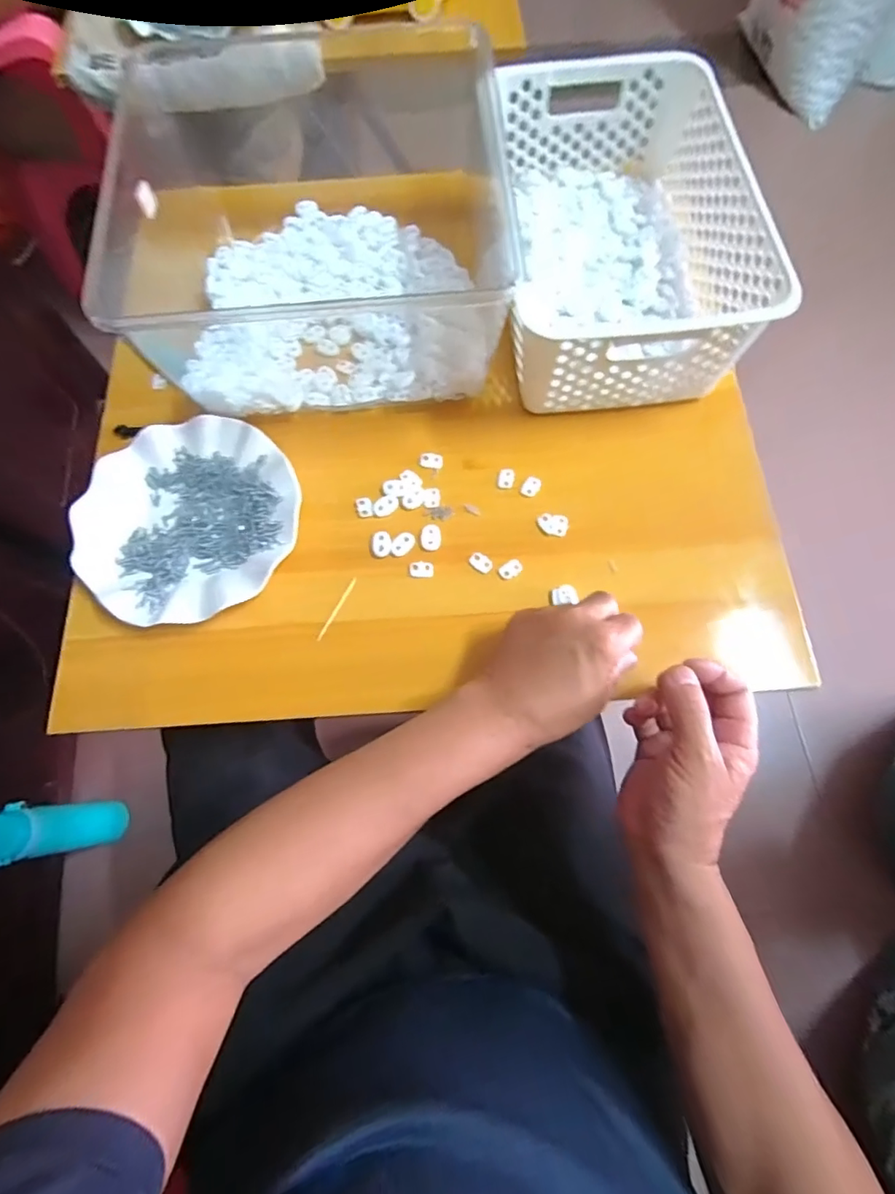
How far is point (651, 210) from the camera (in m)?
0.426
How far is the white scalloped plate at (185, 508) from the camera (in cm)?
45.0
